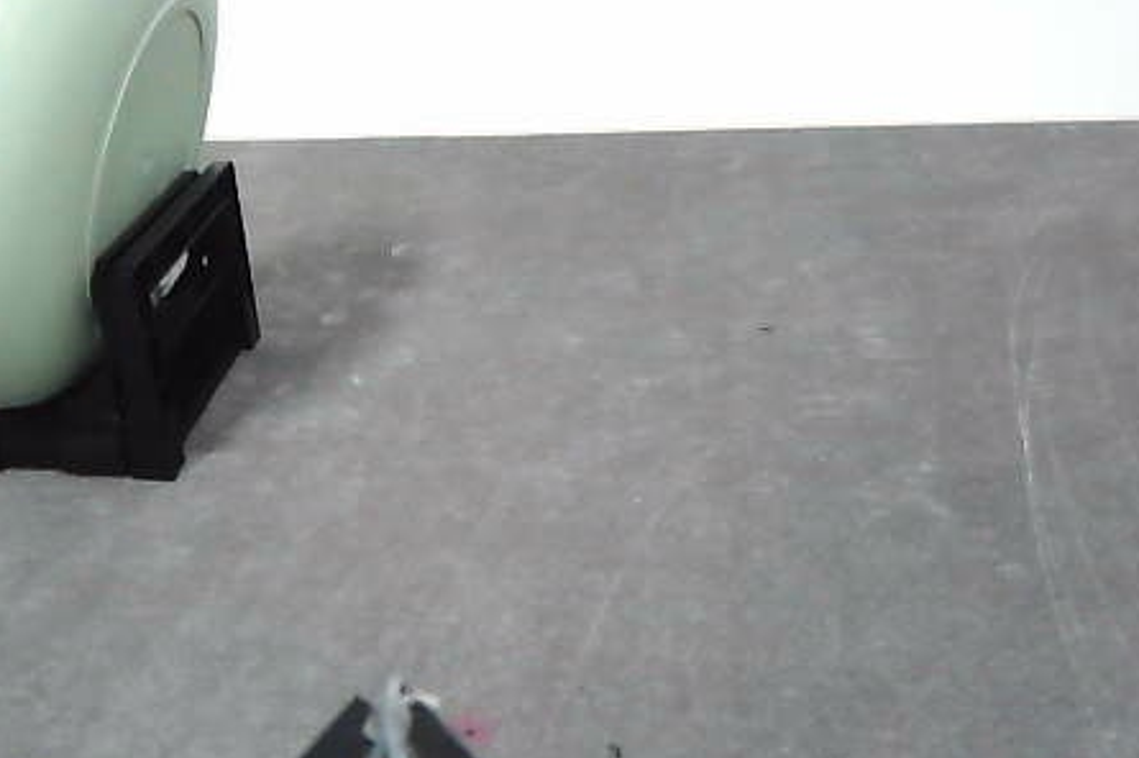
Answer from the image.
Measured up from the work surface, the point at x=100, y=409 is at 24 millimeters.
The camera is 214 millimeters above the work surface.
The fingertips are 118 millimeters off the work surface.
